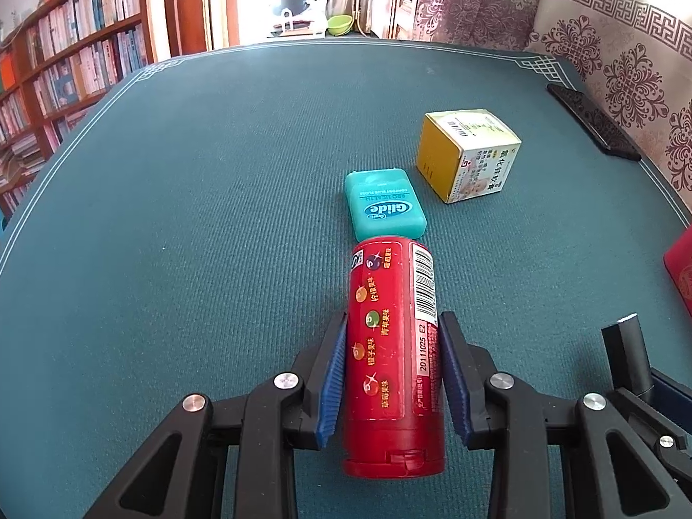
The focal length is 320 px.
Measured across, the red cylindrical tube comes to 3.1 cm.
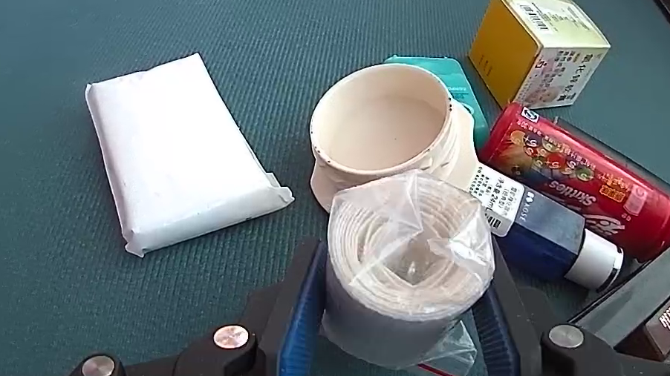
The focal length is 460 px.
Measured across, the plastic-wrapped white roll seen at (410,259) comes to 3.6 cm.
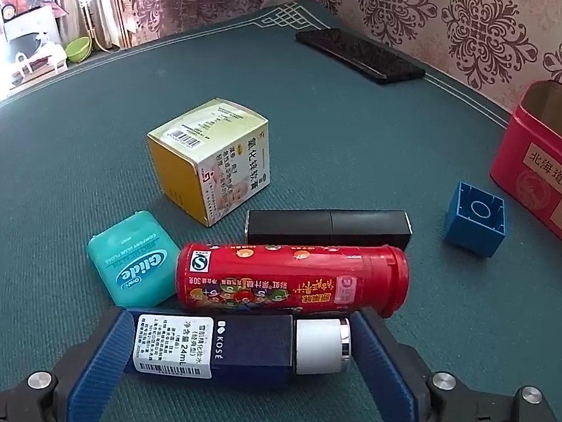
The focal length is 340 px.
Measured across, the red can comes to 2.4 cm.
